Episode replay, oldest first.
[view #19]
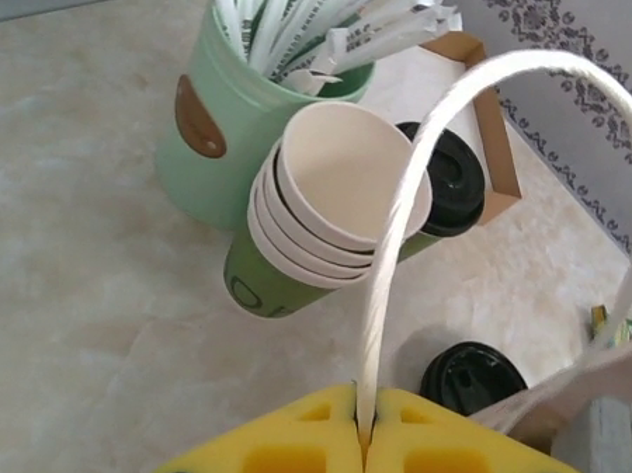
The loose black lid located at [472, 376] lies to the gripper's right.
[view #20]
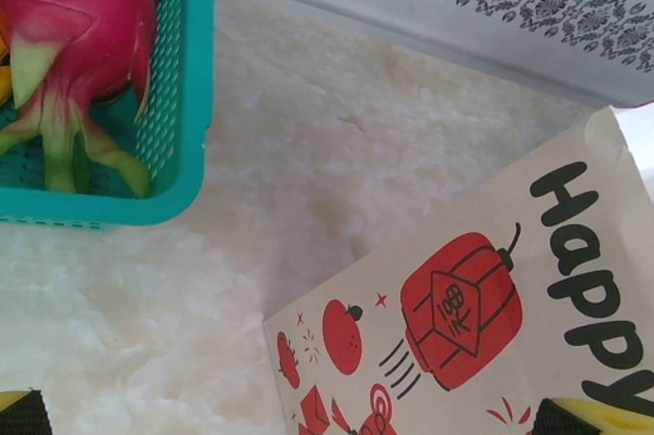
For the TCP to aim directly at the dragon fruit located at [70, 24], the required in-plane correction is 126 mm left and 60 mm up.
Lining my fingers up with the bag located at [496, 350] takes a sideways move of 67 mm right.
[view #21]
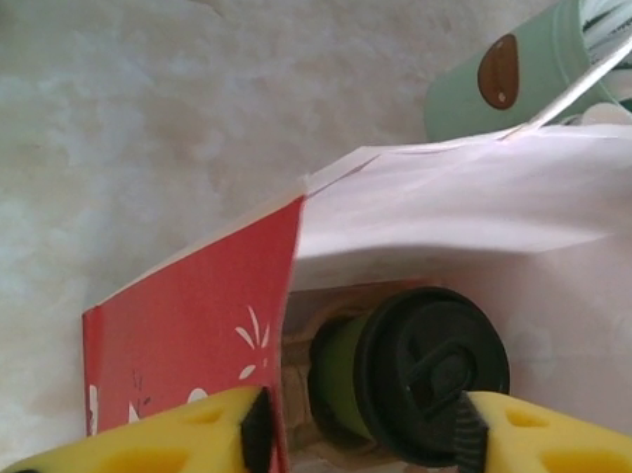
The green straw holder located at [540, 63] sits 327 mm from the gripper's fingertips.
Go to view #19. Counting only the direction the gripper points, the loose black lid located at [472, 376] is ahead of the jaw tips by 263 mm.
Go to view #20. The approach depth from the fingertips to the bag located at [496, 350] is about 59 mm.
